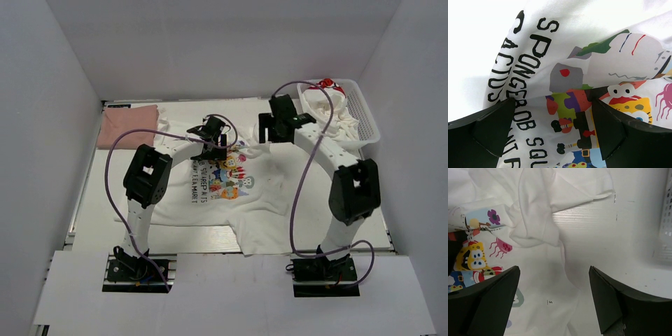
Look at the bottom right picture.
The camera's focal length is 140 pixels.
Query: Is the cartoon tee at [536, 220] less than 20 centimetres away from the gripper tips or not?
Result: yes
